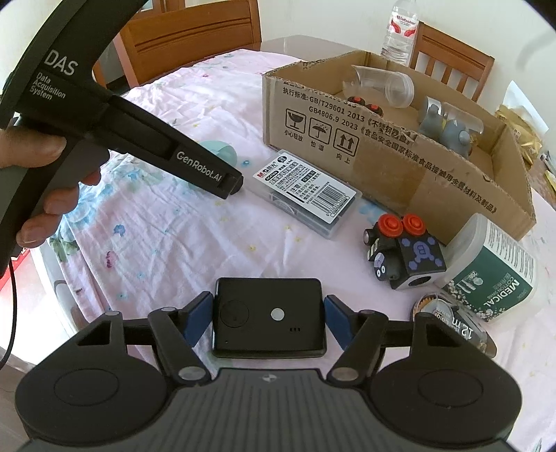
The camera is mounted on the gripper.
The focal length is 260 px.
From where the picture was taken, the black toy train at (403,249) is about 15.4 cm away.
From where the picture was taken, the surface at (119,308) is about 15.1 cm away.
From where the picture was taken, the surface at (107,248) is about 17.7 cm away.
